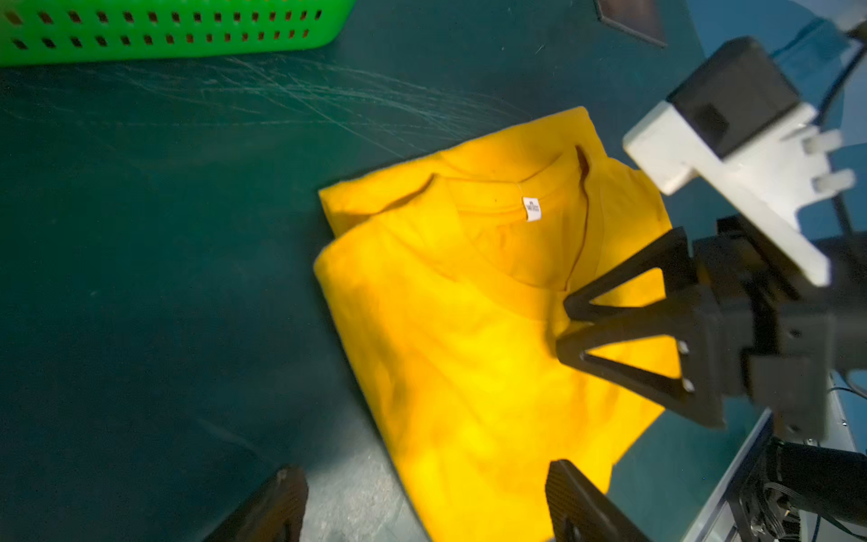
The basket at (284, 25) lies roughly 18.3 cm from the fingertips.
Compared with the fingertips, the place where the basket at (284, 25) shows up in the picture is higher.
